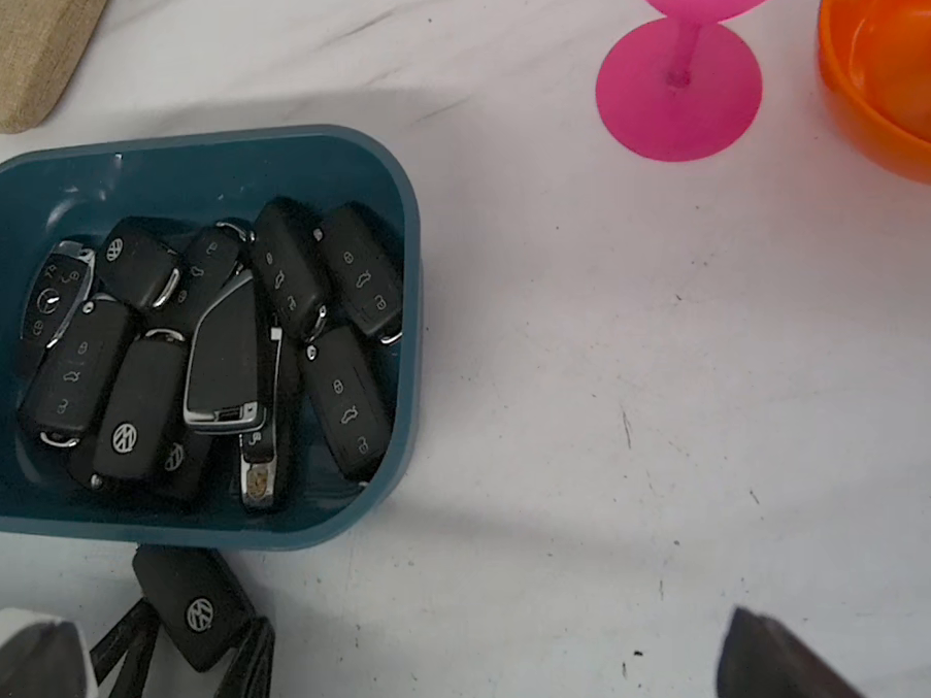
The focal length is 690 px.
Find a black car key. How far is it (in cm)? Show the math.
Position in the image: (355, 256)
Edge pixels: (337, 208), (392, 339)
Apparent size = sqrt((392 - 337)^2 + (339 - 208)^2) = 142 px
Real size: about 6.6 cm
Depth = focal length * real size / apparent size = 690 * 6.6 / 142 = 32.1 cm
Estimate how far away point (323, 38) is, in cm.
41.0
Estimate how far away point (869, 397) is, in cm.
28.0
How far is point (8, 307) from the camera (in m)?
0.370
